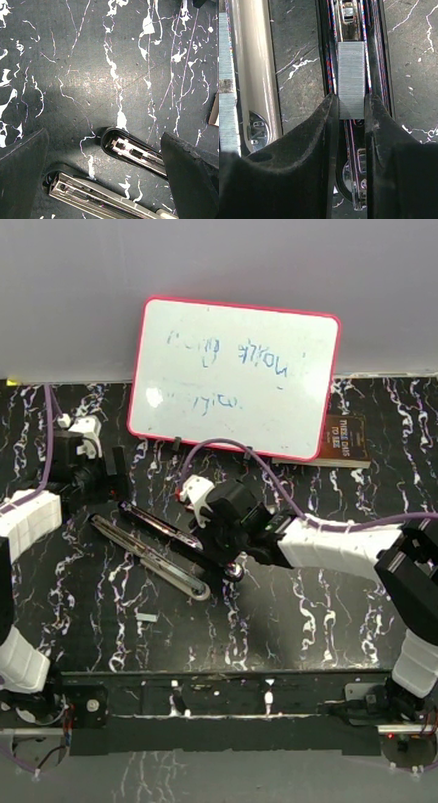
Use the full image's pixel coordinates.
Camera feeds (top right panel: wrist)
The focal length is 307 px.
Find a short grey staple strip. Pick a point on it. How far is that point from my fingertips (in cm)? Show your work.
Where the fingertips would meet: pixel (351, 100), depth ≈ 14.9 cm
Short grey staple strip: pixel (350, 77), depth ≈ 14.7 cm
Ahead = object depth - fingertip depth = 14.7 - 14.9 = -0.2 cm
Right of the fingertips ≈ 0.0 cm
Down from the fingertips ≈ -1.2 cm
Straight-line distance = sqrt(ahead^2 + right^2 + down^2) = sqrt((-0.2)^2 + 0.0^2 + (-1.2)^2) = 1.2 cm
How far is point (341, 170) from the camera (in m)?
0.17
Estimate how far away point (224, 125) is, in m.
0.16
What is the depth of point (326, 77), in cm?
17.6
